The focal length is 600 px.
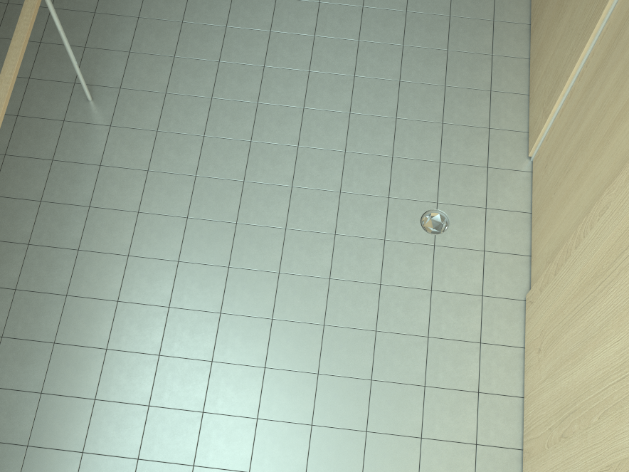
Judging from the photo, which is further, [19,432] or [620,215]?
[19,432]

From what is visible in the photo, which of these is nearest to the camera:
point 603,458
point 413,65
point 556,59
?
point 603,458

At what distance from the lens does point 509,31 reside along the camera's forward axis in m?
5.04

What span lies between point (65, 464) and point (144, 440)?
466 mm

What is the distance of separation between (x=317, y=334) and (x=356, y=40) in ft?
7.64

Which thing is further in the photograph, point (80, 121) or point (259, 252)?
point (80, 121)

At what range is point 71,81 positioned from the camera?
4.71 meters

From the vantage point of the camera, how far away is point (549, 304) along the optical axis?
11.1 ft

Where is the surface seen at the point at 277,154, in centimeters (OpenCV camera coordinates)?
(-25, -52, 441)

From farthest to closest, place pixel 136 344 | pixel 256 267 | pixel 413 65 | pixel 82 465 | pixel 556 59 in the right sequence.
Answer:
pixel 413 65, pixel 556 59, pixel 256 267, pixel 136 344, pixel 82 465

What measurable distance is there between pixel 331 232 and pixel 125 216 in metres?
1.35

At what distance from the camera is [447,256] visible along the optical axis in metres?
4.01

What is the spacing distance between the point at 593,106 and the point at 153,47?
120 inches

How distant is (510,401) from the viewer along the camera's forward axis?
3489 millimetres

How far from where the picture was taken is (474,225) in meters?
4.14

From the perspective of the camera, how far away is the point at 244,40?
4937 millimetres

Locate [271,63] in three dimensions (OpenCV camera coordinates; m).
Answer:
(-0.31, -1.17, 4.83)

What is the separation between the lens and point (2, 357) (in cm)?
358

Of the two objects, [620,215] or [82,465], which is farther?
[82,465]

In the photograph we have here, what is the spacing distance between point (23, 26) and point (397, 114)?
235 centimetres

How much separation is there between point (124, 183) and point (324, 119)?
1425mm

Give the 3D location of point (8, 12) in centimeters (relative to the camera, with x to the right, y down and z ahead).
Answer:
(-223, -155, 503)

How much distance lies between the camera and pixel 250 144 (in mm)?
4449
